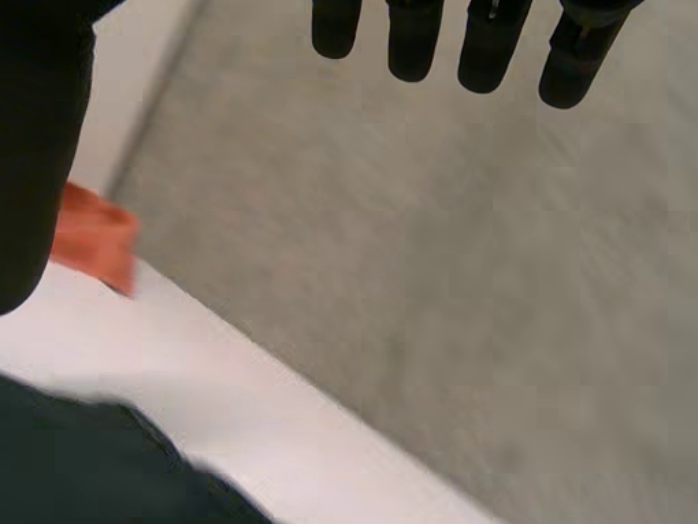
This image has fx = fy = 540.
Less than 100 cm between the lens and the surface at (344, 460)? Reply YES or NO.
YES
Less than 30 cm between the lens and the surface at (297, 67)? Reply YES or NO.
NO
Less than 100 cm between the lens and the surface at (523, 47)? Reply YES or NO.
YES
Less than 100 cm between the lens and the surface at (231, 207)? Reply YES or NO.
YES
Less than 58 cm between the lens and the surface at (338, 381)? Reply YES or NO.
NO
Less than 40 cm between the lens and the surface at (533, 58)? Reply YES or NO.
NO
